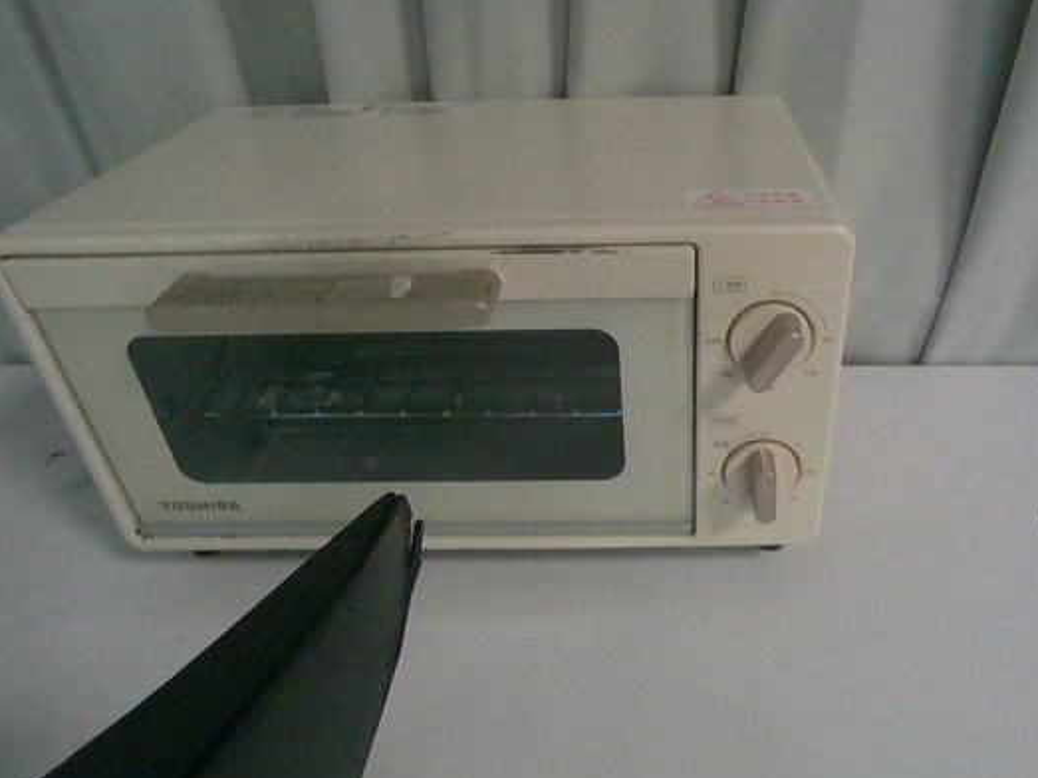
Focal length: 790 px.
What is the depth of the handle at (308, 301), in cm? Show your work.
Real size ~ 13.2 cm
Opposite edges: (149, 305), (496, 298)
Apparent size = sqrt((496 - 149)**2 + (305 - 298)**2) = 347 px
Distance = focal length * real size / apparent size = 790 * 13.2 / 347 = 30.1 cm
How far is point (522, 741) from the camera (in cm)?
33.7
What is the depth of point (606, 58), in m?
0.459
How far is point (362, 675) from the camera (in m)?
0.085
